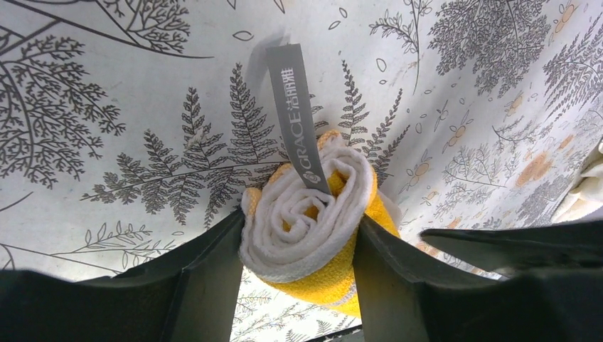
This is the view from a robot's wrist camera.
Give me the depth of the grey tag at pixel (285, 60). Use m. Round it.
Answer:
About 0.11 m.
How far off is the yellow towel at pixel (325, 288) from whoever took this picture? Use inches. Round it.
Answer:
About 5 in from the camera.
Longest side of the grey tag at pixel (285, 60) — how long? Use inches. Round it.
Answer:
Looks like 2 in.
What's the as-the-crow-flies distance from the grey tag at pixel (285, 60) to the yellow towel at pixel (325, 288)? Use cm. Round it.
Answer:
Just about 10 cm.
